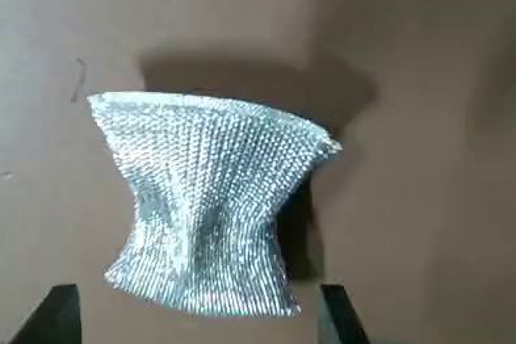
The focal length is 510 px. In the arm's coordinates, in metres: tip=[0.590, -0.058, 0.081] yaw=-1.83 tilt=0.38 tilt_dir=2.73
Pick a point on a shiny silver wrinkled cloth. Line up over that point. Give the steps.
Shiny silver wrinkled cloth: pixel (212, 167)
Spot straight below the gripper: (215, 202)
Gap right in the image ≈ 0.000 m
Gap up in the image ≈ 0.017 m
Image right, in the arm's axes = (cos(yaw), sin(yaw)) = (cos(-1.83), sin(-1.83)) = (-0.256, -0.967)
Image up, in the arm's axes = (-sin(yaw), cos(yaw)) = (0.967, -0.256)
Move = gap right × image right + gap up × image up = 0.000 × (-0.256, -0.967) + 0.017 × (0.967, -0.256) = (0.016, -0.004) m
New position = tip + move = (0.590, -0.058) + (0.016, -0.004) = (0.606, -0.062) m
Length of the move = √(0.016² + (-0.004)²) = 0.016 m
Already lined up (within 0.02 m)? 0.016 < 0.02, so yes
